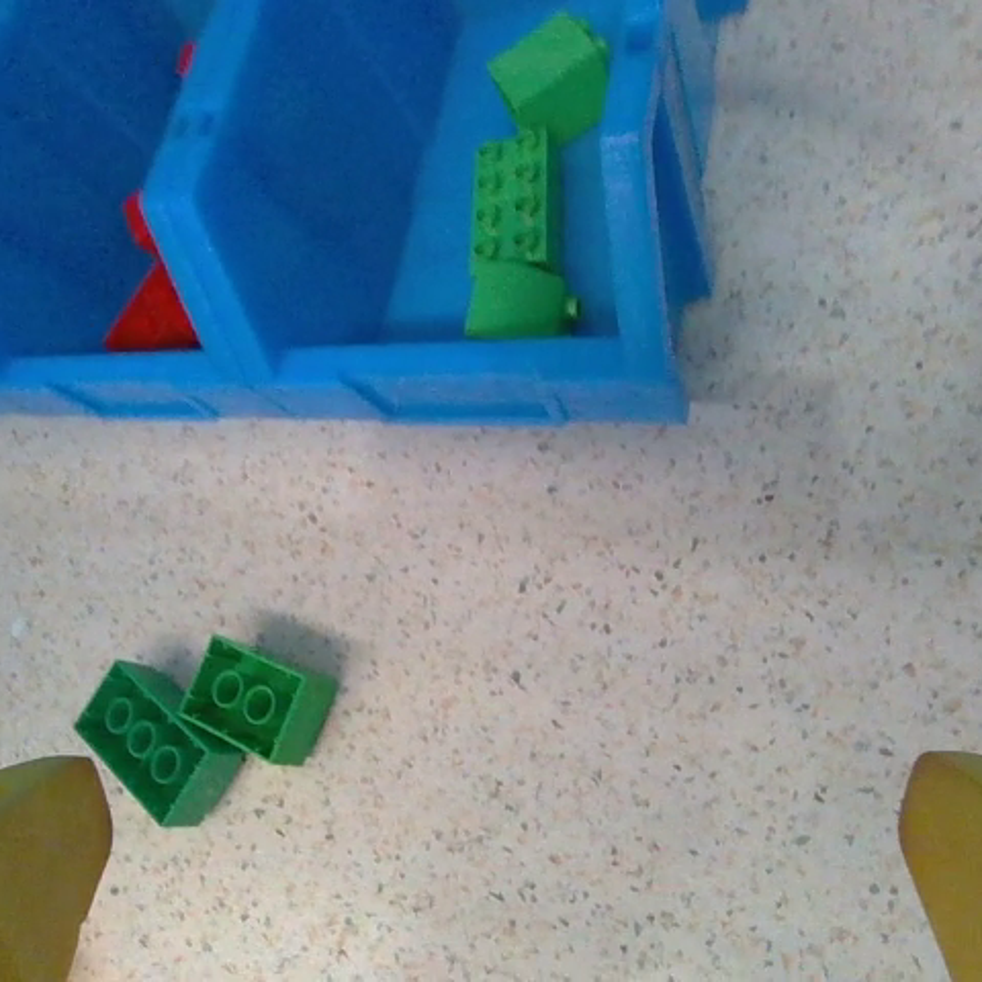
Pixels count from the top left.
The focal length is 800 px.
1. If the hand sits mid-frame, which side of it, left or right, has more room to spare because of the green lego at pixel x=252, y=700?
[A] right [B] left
A
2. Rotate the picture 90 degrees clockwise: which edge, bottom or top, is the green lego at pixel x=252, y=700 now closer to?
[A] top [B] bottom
A
